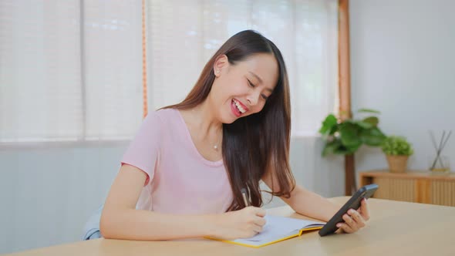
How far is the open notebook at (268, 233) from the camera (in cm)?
123.5
